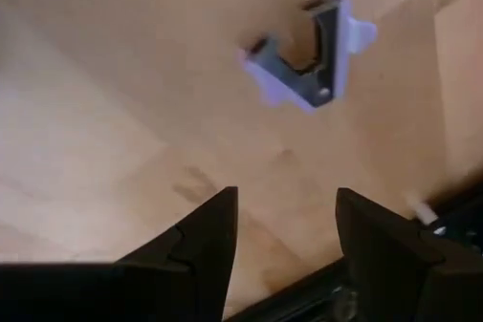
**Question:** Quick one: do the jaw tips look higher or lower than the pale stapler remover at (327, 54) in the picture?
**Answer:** Lower

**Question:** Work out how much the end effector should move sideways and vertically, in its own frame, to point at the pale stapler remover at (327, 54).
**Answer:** Right 1.6 cm, then up 4.7 cm

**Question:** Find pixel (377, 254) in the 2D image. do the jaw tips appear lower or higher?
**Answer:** Higher

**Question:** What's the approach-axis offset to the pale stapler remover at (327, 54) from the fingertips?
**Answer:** 3.7 cm

